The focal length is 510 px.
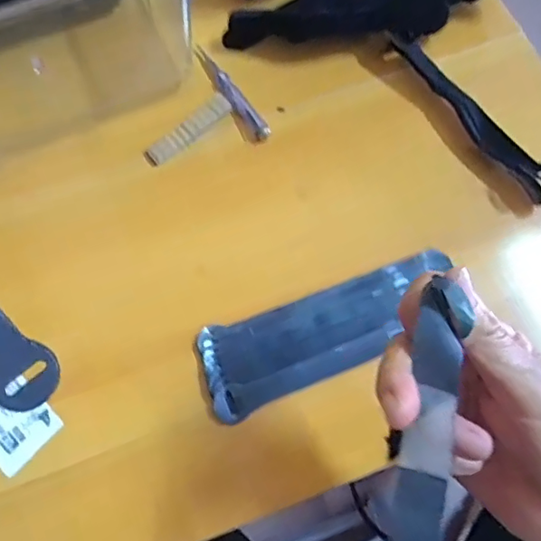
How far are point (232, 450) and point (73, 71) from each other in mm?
366

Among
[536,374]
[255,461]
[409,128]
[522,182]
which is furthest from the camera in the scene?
[409,128]

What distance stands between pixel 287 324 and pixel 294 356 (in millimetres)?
24

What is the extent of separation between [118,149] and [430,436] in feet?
1.302

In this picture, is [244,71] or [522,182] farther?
[244,71]

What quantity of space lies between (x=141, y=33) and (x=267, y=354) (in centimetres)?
33.1

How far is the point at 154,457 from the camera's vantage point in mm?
377

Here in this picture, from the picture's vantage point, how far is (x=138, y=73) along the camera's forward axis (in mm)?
474

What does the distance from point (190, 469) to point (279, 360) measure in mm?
99

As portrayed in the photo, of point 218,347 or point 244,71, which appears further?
point 244,71

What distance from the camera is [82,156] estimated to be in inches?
18.89

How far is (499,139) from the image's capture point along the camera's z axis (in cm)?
42.2

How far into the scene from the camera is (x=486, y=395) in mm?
220

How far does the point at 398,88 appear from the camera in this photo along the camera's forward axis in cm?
45.3

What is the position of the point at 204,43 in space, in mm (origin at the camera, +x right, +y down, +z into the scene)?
(-64, -218, 482)

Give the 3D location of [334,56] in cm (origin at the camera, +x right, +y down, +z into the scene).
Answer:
(5.9, -19.9, 47.0)

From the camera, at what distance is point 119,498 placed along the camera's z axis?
0.352 metres

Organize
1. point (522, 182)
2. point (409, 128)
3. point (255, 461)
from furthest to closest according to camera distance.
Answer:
point (409, 128) → point (522, 182) → point (255, 461)

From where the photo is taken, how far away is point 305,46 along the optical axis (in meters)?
0.469

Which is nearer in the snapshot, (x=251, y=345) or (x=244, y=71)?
(x=251, y=345)

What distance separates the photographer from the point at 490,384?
0.216m

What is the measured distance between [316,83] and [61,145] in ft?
0.807

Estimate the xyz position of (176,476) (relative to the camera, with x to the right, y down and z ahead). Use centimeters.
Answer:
(-6.6, 14.4, 36.2)
